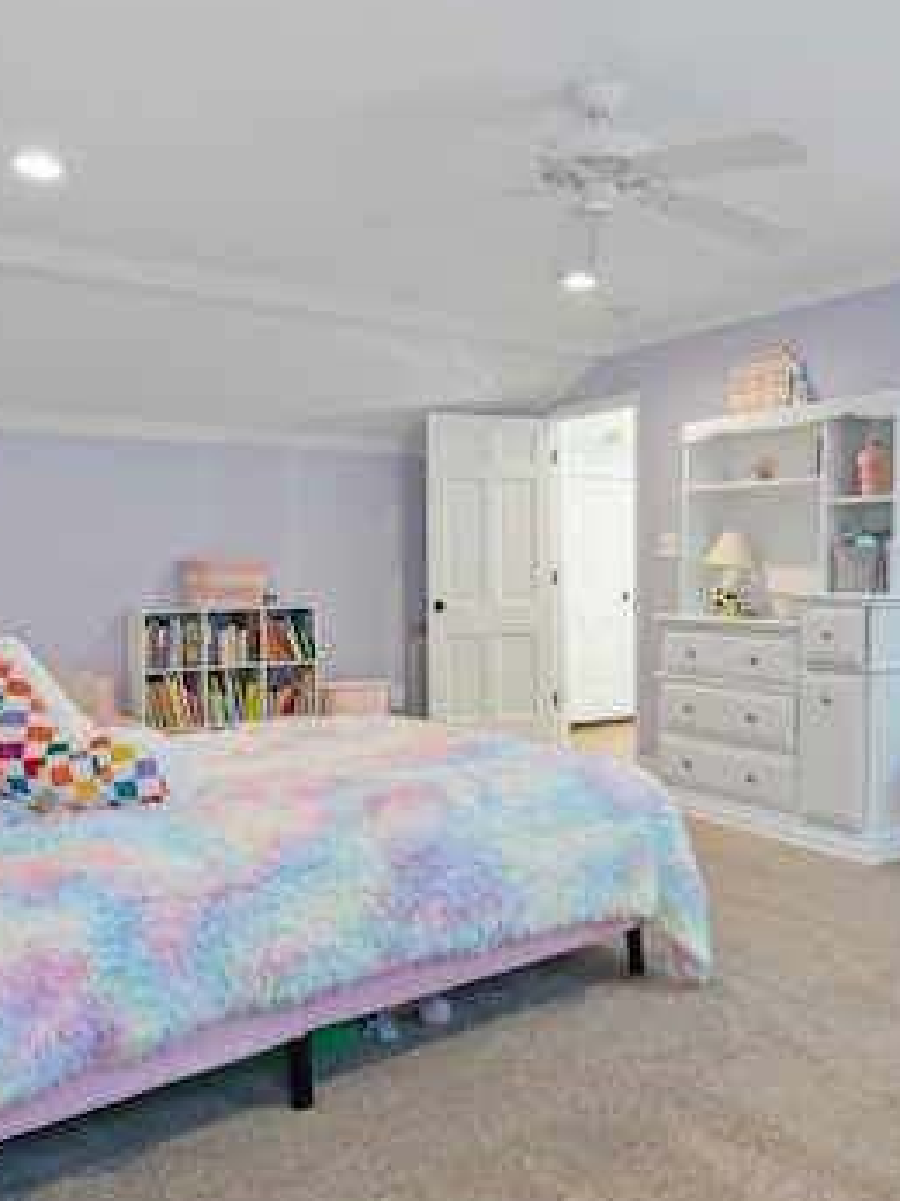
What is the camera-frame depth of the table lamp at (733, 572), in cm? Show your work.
Opposite edges: (727, 530), (738, 615)
True size parallel to the image plane ≈ 39.7 cm
Size in the image = √((738 - 727)² + (615 - 530)²) = 86 px
Focal length ≈ 1080 px
Distance = focal length × true size / size in the image = 1080 × 39.7 / 86 = 498.6 cm
